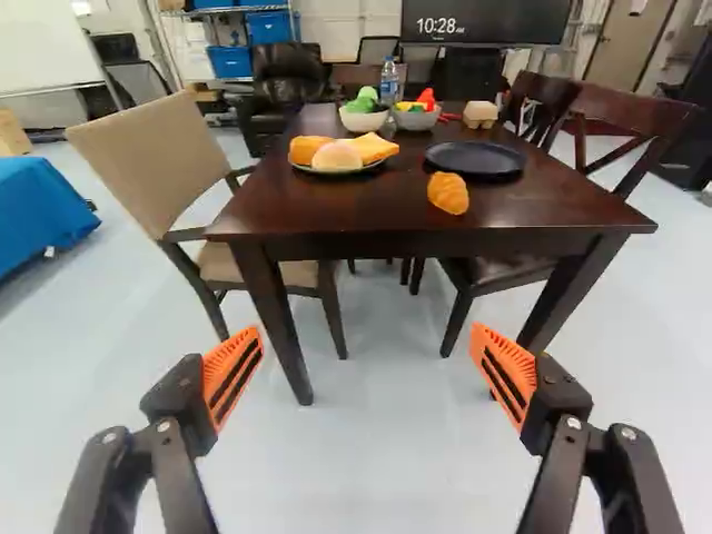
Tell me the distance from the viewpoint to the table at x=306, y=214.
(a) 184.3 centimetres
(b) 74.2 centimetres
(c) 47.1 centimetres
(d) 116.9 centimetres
c
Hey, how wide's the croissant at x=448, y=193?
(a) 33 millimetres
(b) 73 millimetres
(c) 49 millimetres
b
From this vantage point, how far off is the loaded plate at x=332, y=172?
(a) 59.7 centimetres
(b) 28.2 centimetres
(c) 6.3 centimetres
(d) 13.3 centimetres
a
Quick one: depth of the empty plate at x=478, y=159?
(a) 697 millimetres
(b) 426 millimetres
a
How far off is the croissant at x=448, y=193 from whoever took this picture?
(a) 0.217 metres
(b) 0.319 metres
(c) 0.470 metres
c
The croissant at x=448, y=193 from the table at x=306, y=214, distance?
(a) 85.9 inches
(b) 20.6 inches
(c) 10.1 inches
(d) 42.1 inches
c
